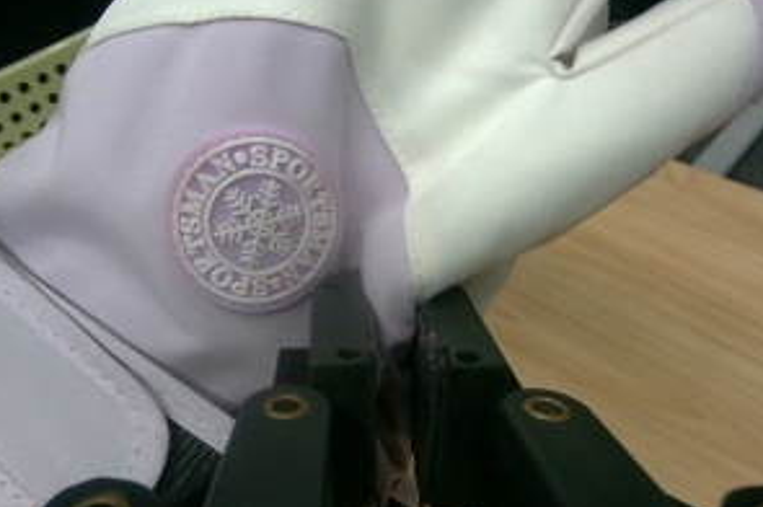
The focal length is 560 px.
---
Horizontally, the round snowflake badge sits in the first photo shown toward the left.
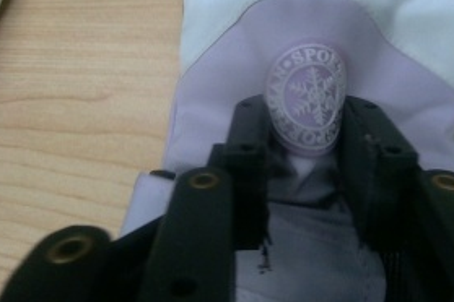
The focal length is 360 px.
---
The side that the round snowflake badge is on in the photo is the right.
